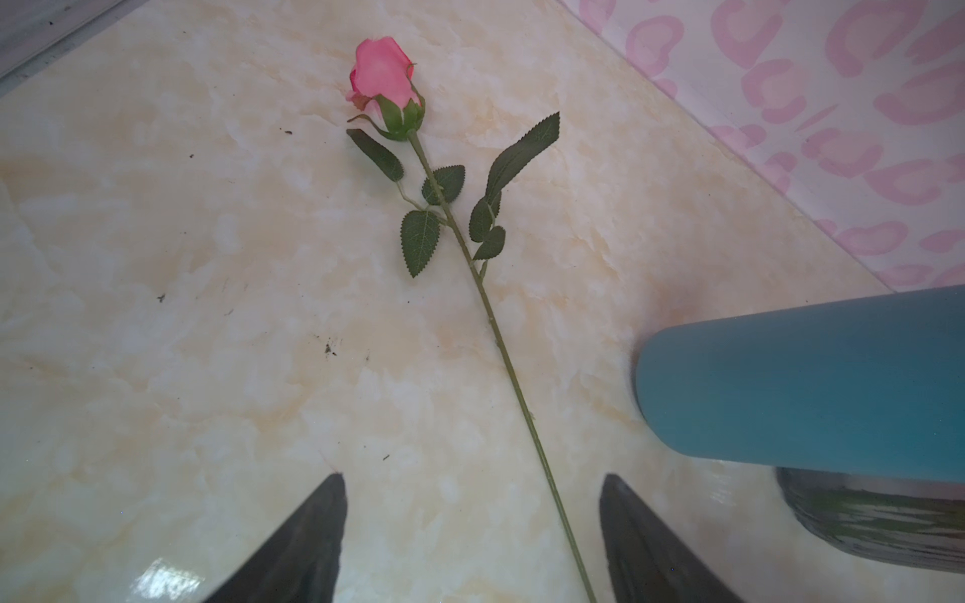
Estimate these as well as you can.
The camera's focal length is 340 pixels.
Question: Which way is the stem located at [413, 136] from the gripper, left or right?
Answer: left

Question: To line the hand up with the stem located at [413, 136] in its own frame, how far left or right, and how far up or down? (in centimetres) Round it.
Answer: left by 4 cm and up by 8 cm

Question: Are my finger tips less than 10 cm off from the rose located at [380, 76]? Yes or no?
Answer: no

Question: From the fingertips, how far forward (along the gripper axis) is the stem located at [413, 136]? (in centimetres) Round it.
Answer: 22 cm

